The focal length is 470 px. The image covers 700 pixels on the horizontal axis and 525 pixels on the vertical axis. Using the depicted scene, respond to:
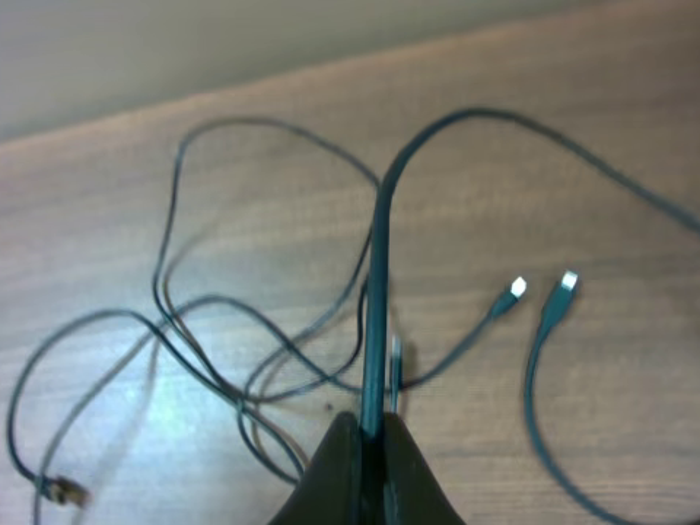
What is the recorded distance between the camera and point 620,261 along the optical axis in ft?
0.926

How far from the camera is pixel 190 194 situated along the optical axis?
1.349 feet

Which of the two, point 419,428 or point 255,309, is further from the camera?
point 255,309

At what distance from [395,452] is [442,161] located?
303 mm

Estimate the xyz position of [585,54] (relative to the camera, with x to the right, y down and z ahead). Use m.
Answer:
(0.180, -0.159, 0.351)

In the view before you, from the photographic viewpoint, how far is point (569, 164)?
0.318 metres

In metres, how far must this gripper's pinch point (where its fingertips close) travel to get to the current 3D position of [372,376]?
0.011

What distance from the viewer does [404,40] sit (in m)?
0.417

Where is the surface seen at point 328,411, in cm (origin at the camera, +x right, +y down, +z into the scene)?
(-1.3, 9.4, 29.9)

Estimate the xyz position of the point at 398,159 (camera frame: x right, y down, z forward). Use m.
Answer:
(0.037, -0.077, 0.355)

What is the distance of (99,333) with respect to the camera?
0.379 meters

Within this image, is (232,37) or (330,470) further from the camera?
(232,37)

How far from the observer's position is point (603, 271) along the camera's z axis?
0.283m

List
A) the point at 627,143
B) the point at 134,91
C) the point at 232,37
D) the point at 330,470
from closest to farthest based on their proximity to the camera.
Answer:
1. the point at 330,470
2. the point at 627,143
3. the point at 232,37
4. the point at 134,91

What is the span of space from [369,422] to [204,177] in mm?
365

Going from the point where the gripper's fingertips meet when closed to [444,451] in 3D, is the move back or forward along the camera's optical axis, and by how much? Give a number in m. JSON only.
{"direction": "forward", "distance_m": 0.175}

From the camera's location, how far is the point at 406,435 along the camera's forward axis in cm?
8.0

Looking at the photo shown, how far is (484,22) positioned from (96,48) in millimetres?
344

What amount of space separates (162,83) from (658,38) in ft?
1.419

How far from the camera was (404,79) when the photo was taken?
0.393m

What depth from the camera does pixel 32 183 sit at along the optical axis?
481 millimetres

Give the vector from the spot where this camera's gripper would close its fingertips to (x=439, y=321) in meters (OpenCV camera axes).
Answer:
(0.054, 0.003, 0.206)

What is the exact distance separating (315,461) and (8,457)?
39.4 centimetres

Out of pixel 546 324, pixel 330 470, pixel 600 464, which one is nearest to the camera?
pixel 330 470

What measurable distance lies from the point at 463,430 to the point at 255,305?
167mm

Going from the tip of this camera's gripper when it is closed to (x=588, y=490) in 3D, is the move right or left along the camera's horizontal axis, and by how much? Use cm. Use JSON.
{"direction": "right", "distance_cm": 12.1}

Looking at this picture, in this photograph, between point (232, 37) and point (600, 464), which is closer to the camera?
point (600, 464)
